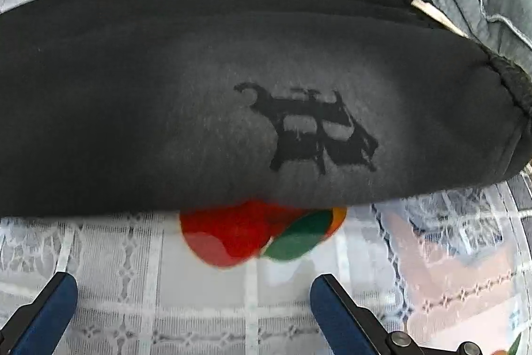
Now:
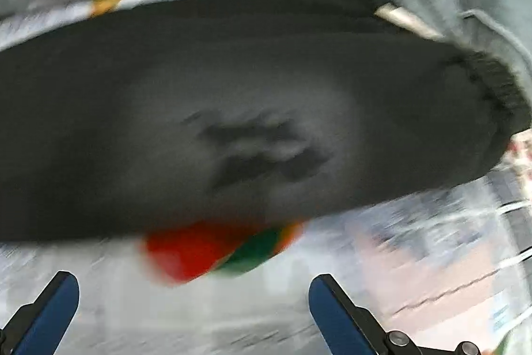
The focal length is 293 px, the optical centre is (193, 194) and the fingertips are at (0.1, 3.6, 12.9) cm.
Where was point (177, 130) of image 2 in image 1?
[219, 101]
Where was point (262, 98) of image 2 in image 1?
[307, 75]
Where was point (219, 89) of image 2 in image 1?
[262, 62]
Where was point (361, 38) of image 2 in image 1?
[399, 27]
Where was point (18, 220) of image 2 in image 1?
[34, 193]
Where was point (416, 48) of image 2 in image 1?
[451, 45]
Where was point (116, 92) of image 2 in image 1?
[150, 55]
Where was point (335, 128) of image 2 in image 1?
[380, 115]
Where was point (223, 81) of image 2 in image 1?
[266, 53]
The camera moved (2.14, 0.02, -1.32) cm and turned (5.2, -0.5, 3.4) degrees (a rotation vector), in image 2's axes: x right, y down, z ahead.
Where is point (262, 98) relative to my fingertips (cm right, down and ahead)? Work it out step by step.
Match in image 1: (307, 75)
Lens distortion: too large to triangulate
Depth ≈ 16.6 cm
Right of the camera ≈ 4.1 cm
Down from the camera ≈ -5.8 cm
From the fingertips = (right, down, depth) − fingertips = (4.1, -5.8, 16.6) − (0.1, 3.6, 12.9) = (4.0, -9.4, 3.7) cm
Between the fingers? no
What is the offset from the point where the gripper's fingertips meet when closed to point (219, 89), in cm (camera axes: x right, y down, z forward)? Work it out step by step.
Match in image 1: (262, 62)
Lens distortion: too large to triangulate
Depth ≈ 17.0 cm
Right of the camera ≈ 1.5 cm
Down from the camera ≈ -6.4 cm
From the fingertips = (right, down, depth) − fingertips = (1.5, -6.4, 17.0) − (0.1, 3.6, 12.9) = (1.4, -10.0, 4.1) cm
Between the fingers? no
